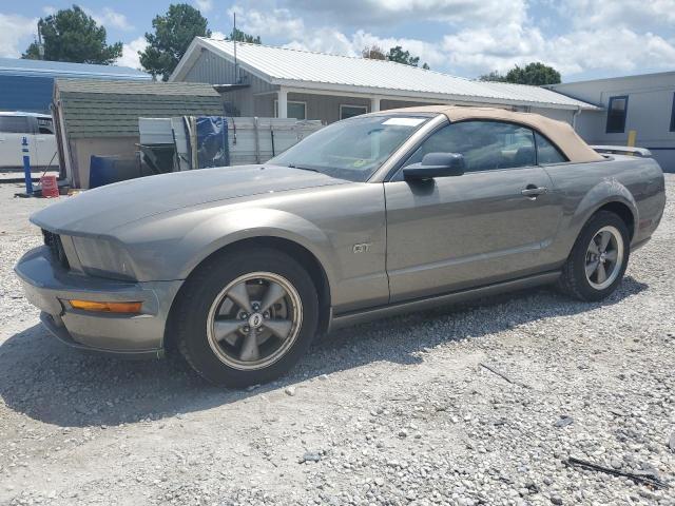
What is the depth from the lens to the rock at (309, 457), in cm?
241.0
